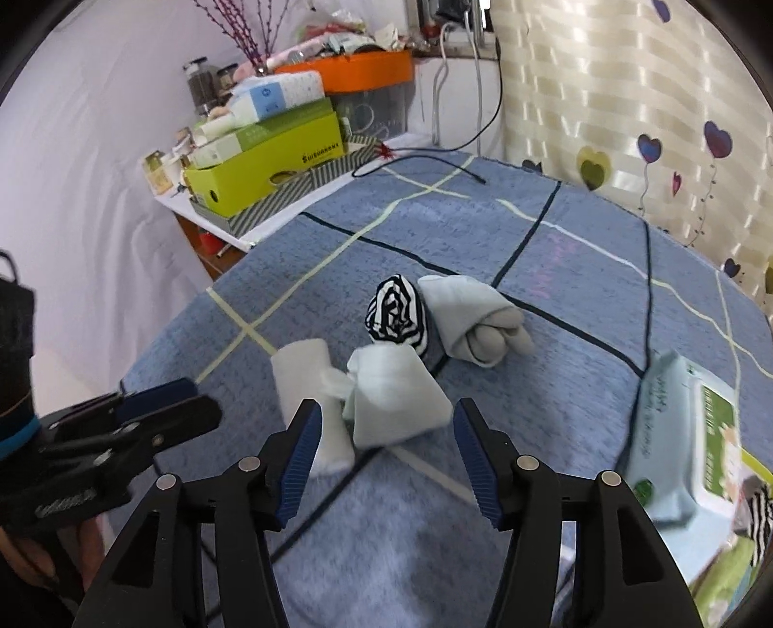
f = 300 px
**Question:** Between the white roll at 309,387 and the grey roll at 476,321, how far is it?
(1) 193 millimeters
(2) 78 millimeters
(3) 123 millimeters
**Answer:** 3

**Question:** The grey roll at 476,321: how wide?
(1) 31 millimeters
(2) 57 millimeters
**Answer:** 2

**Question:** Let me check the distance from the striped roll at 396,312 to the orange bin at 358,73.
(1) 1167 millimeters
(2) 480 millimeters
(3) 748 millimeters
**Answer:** 2

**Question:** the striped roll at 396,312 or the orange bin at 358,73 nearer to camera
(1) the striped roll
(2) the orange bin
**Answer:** 1

